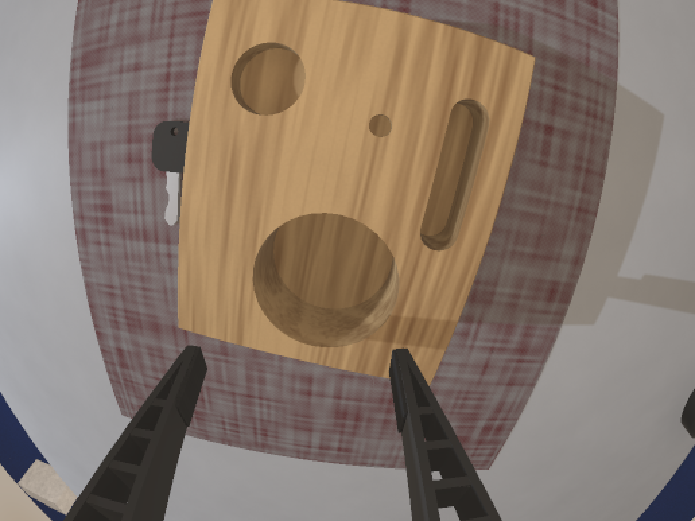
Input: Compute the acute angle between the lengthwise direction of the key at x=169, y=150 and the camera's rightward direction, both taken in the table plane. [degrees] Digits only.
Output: 80
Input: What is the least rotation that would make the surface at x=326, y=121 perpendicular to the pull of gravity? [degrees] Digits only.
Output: 0
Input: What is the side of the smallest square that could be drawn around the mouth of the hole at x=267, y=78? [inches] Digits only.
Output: 0.8
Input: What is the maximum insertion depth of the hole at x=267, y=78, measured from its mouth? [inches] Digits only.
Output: 0.3
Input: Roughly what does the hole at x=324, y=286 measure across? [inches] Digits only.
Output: 1.8
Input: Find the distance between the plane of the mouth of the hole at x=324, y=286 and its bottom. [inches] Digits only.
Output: 1.1
